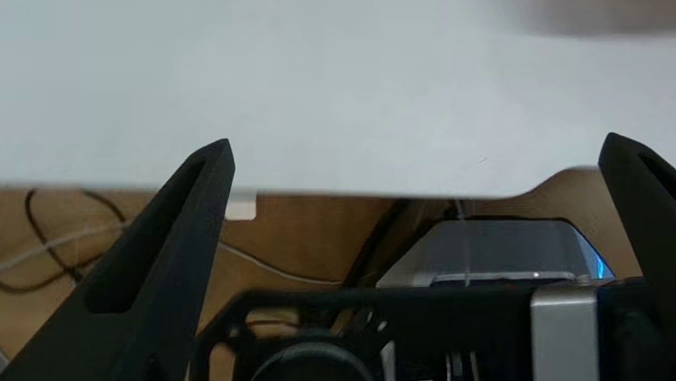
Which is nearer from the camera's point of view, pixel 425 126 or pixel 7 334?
pixel 425 126

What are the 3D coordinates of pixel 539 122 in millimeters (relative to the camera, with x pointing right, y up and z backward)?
(152, 51, -362)

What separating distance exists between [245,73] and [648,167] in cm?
28.7

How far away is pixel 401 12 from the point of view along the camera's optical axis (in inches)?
14.19

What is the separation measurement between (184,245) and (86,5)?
31.6 cm

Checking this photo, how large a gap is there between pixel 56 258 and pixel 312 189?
0.861 m

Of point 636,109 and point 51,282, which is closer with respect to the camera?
point 636,109

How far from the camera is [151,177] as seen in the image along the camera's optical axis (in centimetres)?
33.8

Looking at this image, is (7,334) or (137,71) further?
(7,334)

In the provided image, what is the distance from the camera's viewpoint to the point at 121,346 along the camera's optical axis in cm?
7.2

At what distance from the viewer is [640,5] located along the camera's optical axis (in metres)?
0.377

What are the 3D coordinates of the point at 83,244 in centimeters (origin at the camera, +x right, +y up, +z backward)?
(-49.1, -10.3, -102.4)

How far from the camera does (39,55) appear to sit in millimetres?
339

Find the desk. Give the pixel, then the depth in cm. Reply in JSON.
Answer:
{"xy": [232, 45], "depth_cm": 34.9}

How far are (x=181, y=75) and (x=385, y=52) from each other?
141 mm

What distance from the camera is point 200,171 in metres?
0.110

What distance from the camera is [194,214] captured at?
98 mm

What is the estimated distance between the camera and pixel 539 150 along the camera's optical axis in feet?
1.181
